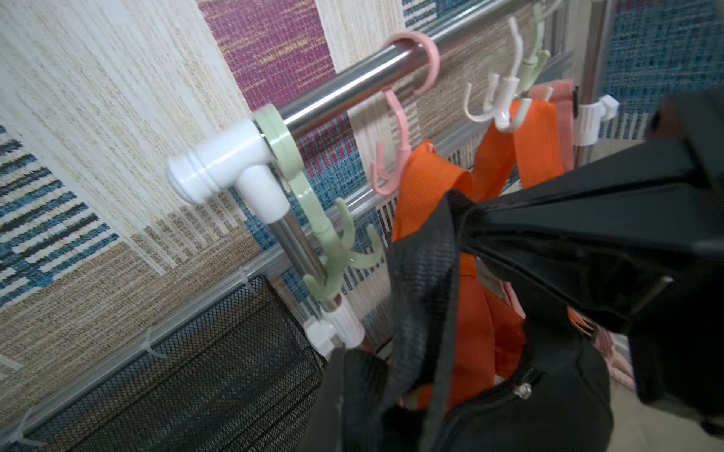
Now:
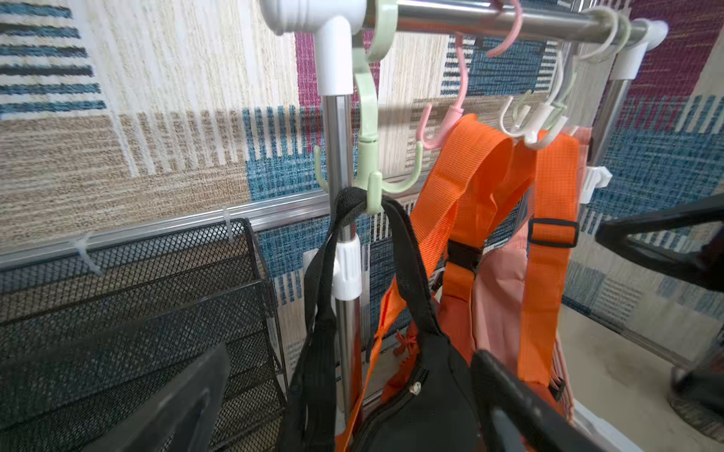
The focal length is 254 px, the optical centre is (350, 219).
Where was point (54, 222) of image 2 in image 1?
[122, 330]
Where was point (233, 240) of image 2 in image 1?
[257, 294]
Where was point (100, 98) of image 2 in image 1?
[111, 232]
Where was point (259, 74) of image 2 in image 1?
hidden
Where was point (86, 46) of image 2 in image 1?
[83, 200]
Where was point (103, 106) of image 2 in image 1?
[116, 237]
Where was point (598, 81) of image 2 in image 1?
out of view
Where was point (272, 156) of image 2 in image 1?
hidden
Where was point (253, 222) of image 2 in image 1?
[268, 271]
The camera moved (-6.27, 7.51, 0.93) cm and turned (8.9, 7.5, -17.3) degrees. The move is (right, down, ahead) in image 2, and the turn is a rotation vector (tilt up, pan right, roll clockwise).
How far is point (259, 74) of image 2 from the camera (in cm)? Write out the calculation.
Same point in image 1: hidden, so can't triangulate
Estimated depth ≈ 29.7 cm
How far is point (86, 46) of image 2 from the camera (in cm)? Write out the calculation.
Same point in image 1: (83, 200)
Lens distortion: small, but non-square pixels can throw off triangulation
Estimated depth ≈ 21.9 cm
